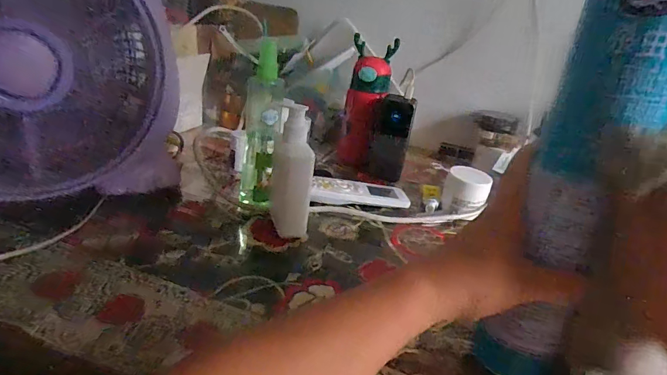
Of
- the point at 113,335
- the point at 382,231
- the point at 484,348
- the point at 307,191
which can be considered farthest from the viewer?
the point at 382,231

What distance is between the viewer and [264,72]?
1.496ft

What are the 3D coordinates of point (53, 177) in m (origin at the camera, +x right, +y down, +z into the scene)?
(-0.332, -0.012, 0.475)

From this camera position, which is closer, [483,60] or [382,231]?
[382,231]

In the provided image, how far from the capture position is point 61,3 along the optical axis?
450 millimetres

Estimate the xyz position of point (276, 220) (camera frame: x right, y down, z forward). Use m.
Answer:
(-0.066, 0.038, 0.473)

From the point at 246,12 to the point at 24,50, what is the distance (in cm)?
49.1

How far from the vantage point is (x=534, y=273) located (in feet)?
0.921

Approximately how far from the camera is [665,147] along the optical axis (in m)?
0.211

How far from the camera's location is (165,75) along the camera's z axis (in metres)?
0.493

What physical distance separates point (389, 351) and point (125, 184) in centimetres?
38.8

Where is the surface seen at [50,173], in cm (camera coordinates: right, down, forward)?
(-32.5, -1.7, 45.9)

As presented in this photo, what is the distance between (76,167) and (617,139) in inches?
22.06

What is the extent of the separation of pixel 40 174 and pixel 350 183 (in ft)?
1.237

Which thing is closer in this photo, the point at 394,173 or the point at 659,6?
the point at 659,6

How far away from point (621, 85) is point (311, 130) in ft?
1.916

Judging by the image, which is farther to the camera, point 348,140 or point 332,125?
point 332,125

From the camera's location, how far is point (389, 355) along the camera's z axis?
0.260 meters

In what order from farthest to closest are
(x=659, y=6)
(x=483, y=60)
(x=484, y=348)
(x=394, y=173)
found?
1. (x=483, y=60)
2. (x=394, y=173)
3. (x=484, y=348)
4. (x=659, y=6)

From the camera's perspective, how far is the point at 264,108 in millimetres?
475

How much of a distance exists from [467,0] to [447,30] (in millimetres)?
60

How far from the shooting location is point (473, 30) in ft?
2.537

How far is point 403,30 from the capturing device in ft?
2.678
